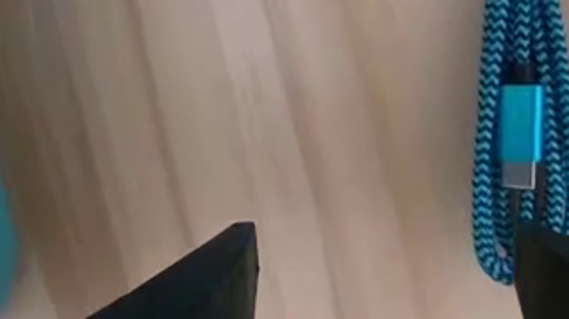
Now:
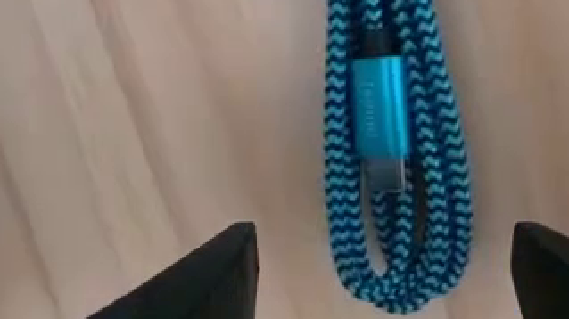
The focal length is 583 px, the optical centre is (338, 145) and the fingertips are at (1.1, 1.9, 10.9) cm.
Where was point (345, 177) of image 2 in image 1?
[489, 175]
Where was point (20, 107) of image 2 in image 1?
[190, 104]
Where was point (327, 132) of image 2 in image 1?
[479, 139]
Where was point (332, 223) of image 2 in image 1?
[477, 210]
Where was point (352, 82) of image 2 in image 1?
[501, 102]
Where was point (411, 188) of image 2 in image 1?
[536, 187]
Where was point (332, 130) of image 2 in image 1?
[485, 139]
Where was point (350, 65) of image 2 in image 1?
[501, 89]
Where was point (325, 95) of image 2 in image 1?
[480, 110]
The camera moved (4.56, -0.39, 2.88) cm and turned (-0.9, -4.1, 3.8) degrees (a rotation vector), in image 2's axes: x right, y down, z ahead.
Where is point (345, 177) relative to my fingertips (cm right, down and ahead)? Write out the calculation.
Same point in image 1: (489, 175)
Lens distortion: small
Corrected for the turn = (489, 175) rotated by (0.9, 4.1, -3.8) degrees = (536, 155)
Disparity in x = 536 − 345 = 191 px
Pixels from centre = 536 − 338 = 198 px
Depth = (focal length × move right − pixels from centre × move ahead) ÷ disparity = (583 × 4.56 − 198 × 2.88) ÷ 191 = (2658.48 − 570.24) ÷ 191 = 2088.24 ÷ 191 = 10.9 cm
Right of the camera = (x − centre x) × depth ÷ focal length = (345 − 338) × 10.9 ÷ 583 = 0.1 cm
Down from the camera = (y − centre y) × depth ÷ focal length = (177 − 145) × 10.9 ÷ 583 = 0.6 cm
From the fingertips = (right, down, depth) − fingertips = (0.1, 0.6, 10.9) − (1.1, 1.9, 10.9) = (-1.0, -1.3, 0.0) cm
Between the fingers? maybe
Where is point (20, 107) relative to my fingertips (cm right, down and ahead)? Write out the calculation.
Same point in image 1: (190, 104)
Lens distortion: small
Corrected for the turn = (190, 104) rotated by (0.9, 4.1, -3.8) degrees = (231, 104)
Disparity in x = 231 − 20 = 211 px
Pixels from centre = 231 − 338 = -107 px
Depth = (focal length × move right − pixels from centre × move ahead) ÷ disparity = (583 × 4.56 − (-107) × 2.88) ÷ 211 = (2658.48 − (-308.16)) ÷ 211 = 2966.64 ÷ 211 = 14.1 cm
Right of the camera = (x − centre x) × depth ÷ focal length = (20 − 338) × 14.1 ÷ 583 = -7.7 cm
Down from the camera = (y − centre y) × depth ÷ focal length = (107 − 145) × 14.1 ÷ 583 = -0.9 cm
From the fingertips = (right, down, depth) − fingertips = (-7.7, -0.9, 14.1) − (1.1, 1.9, 10.9) = (-8.8, -2.8, 3.2) cm
Between the fingers? no
